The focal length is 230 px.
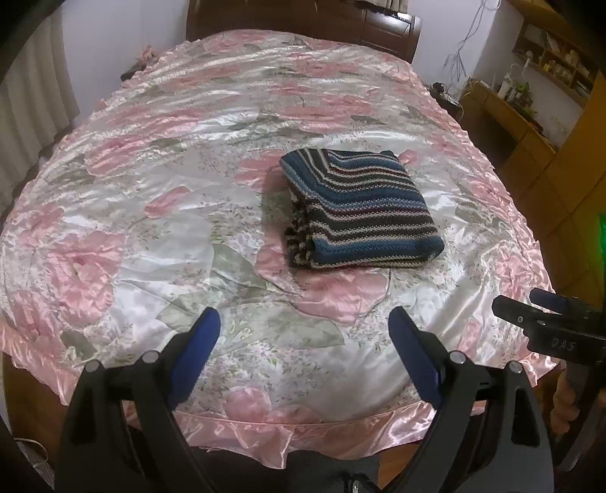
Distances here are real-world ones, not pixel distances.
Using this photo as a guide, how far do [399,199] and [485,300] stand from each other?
27.0 cm

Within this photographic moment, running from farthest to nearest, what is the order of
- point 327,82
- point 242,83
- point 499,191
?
1. point 327,82
2. point 242,83
3. point 499,191

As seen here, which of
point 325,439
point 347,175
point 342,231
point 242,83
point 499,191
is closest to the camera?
point 325,439

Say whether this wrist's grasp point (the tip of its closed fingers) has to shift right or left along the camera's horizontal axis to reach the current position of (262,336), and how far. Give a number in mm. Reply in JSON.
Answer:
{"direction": "left", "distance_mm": 55}

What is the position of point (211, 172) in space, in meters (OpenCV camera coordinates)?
(-0.197, -0.163, 0.450)

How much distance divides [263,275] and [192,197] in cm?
21.2

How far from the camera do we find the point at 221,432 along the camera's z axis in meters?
0.224

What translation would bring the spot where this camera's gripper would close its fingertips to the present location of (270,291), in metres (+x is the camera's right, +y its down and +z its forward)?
(-0.048, 0.024, 0.194)

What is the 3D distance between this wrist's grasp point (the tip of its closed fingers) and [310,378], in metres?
0.197

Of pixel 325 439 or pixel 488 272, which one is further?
pixel 488 272

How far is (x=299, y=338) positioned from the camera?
0.978 ft

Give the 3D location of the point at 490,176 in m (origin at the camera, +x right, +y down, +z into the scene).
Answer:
(0.692, -0.270, 0.629)

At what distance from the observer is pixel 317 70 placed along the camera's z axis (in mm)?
899

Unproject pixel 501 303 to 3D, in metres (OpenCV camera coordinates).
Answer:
(0.169, 0.046, 0.142)

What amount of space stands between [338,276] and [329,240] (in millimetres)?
60

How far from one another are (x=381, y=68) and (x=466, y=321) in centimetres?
148.3

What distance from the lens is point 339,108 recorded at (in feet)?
2.325

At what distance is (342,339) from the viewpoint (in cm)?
30.5

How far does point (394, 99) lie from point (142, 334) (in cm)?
115.6

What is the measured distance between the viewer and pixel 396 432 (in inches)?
9.85

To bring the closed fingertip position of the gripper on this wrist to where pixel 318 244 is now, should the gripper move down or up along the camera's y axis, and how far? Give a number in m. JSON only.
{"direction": "up", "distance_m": 0.041}

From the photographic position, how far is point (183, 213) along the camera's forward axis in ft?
1.218

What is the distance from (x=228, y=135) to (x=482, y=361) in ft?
2.513

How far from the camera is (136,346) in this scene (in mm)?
238

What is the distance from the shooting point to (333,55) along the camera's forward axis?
104.9cm

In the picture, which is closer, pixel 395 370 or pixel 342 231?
pixel 395 370

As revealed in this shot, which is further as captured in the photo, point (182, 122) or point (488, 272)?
point (182, 122)
